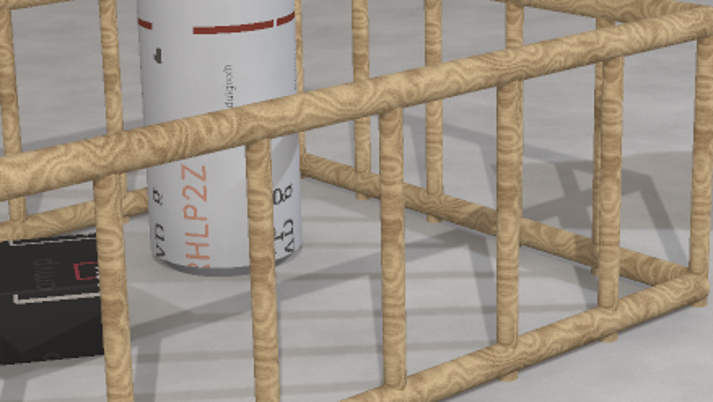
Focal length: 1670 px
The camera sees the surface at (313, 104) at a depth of 49.3 cm.
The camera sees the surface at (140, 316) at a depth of 64.8 cm.
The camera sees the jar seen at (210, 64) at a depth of 65.7 cm.
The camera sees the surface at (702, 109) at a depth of 62.2 cm.
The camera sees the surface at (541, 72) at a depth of 55.6 cm.
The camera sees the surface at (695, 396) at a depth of 56.6 cm.
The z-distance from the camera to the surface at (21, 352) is 60.2 cm.
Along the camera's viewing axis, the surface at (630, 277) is 66.6 cm out.
